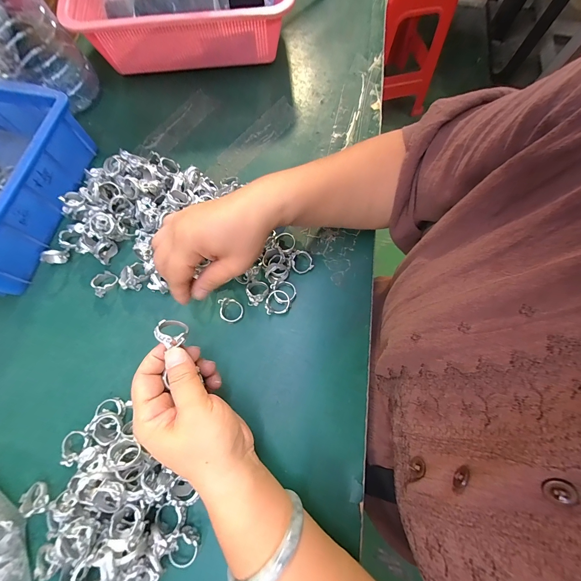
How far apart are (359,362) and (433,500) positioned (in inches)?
5.04

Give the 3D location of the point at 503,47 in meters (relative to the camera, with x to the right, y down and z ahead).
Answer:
(1.120, -1.279, 1.431)

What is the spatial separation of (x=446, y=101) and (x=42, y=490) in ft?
1.659

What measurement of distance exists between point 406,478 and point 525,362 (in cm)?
11.5

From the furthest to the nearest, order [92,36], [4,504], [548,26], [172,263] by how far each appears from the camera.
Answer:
[548,26] > [92,36] > [4,504] > [172,263]

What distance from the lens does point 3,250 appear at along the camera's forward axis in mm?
283

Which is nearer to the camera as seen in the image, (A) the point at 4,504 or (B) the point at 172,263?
(B) the point at 172,263

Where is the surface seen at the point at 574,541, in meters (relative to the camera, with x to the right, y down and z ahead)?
(0.127, 0.112, 0.122)

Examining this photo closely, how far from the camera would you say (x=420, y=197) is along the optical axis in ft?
0.845

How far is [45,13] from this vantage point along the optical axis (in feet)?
1.078

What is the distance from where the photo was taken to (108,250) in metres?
0.323

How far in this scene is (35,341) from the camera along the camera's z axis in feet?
0.986

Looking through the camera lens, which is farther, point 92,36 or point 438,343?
point 92,36

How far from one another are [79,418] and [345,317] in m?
0.291

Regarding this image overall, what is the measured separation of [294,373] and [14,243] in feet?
1.087

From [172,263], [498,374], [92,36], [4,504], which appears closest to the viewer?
[498,374]

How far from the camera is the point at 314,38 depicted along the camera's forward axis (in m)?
0.438

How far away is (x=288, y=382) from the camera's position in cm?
27.8

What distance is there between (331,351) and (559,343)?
179 mm

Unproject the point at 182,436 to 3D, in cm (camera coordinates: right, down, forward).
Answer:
(-7.3, 9.8, 18.3)

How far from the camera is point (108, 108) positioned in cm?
40.0

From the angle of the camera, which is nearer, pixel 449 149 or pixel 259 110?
pixel 449 149

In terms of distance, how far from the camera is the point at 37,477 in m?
0.259
